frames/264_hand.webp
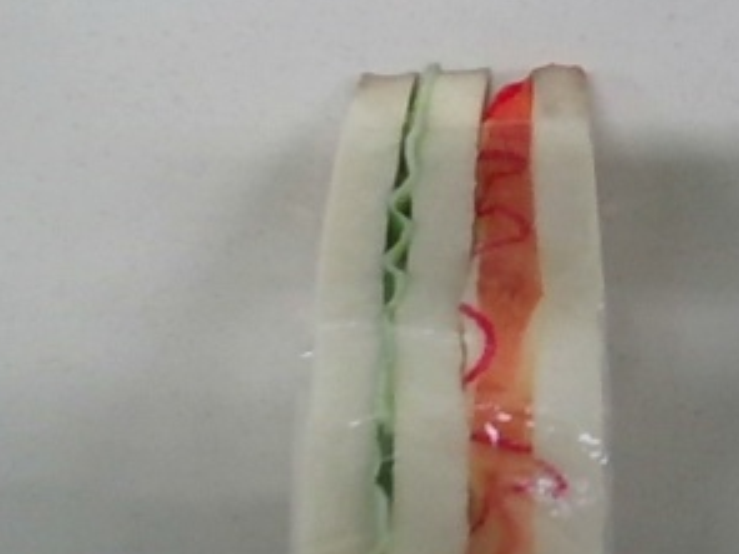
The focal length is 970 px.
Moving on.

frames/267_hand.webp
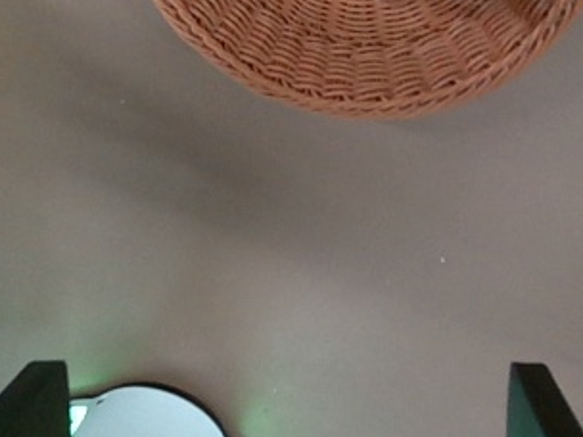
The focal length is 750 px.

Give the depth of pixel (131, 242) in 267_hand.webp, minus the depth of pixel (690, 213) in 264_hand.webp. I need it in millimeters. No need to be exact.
435
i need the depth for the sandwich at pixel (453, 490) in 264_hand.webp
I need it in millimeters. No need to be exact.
139
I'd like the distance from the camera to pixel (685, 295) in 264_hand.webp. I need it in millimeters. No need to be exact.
209
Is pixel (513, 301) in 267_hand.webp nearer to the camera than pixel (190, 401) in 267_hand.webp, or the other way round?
pixel (513, 301) in 267_hand.webp
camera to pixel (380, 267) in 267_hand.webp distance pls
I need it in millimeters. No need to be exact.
599
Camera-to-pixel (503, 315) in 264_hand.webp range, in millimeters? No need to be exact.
149
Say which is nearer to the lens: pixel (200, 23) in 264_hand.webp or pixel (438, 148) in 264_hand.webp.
pixel (438, 148) in 264_hand.webp
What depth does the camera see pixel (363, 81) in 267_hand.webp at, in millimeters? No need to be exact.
479
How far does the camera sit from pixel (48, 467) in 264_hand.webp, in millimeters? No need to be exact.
236
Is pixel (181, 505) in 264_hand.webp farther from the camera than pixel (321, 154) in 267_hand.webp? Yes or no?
no
